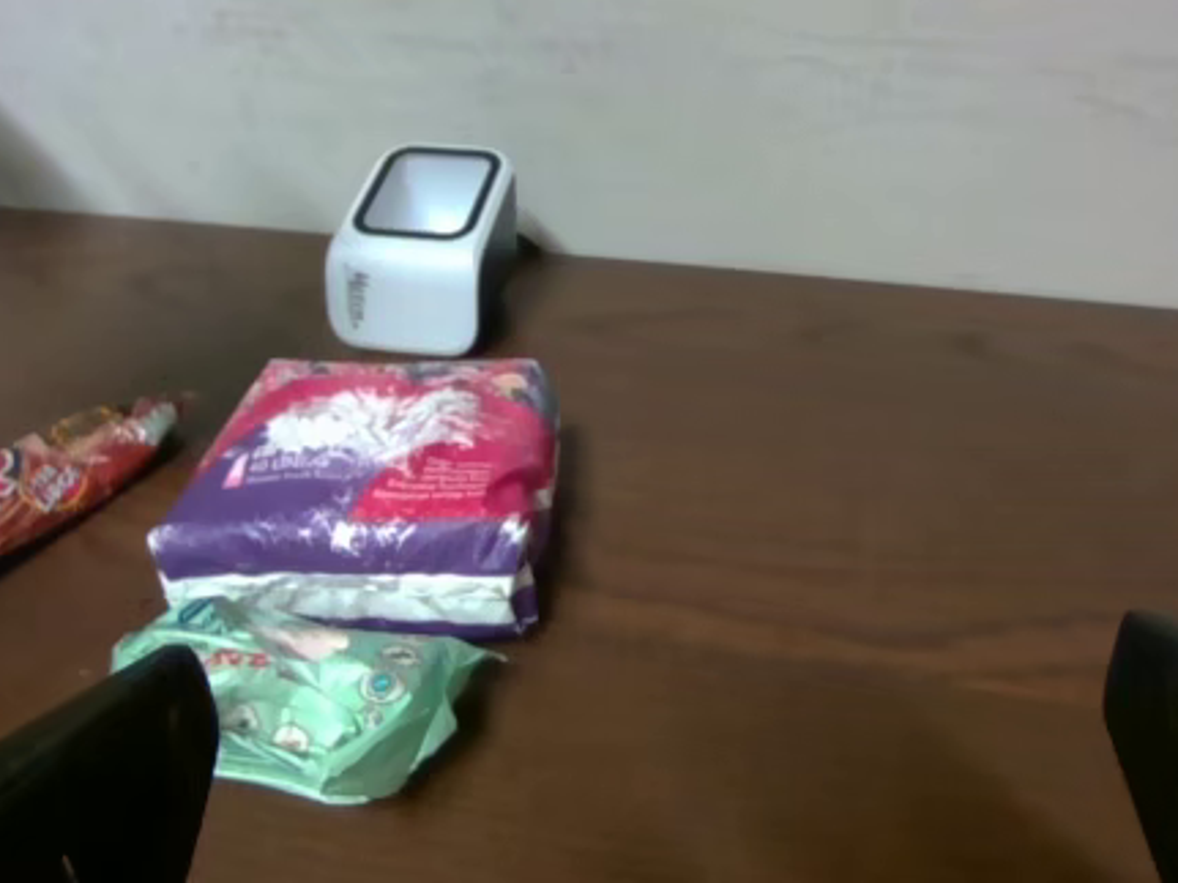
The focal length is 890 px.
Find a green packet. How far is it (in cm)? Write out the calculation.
Pixel: (334, 695)
Opposite edges: (281, 789), (310, 622)
Size in pixels = √((310 − 281)² + (789 − 622)²) = 169 px
Physical size ≈ 4.8 cm
Depth = focal length × physical size / size in pixels = 890 × 4.8 / 169 = 25.3 cm
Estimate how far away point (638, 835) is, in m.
0.260
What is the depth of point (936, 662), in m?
0.318
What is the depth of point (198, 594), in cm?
29.8
